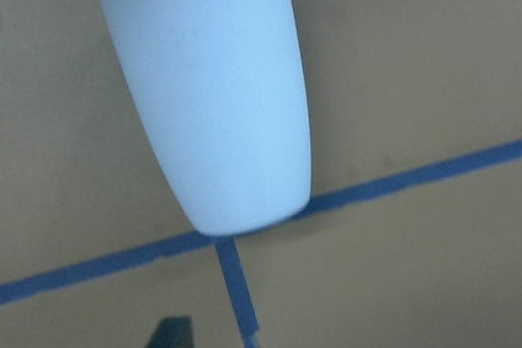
how much sideways and how much vertical for the gripper to target the cup near (204, 33)
No need to be exact.
Answer:
62 mm left, 86 mm up
From the fingertips, how far forward (along the gripper axis) is the cup near (204, 33)? No need to be exact.
Answer:
about 86 mm
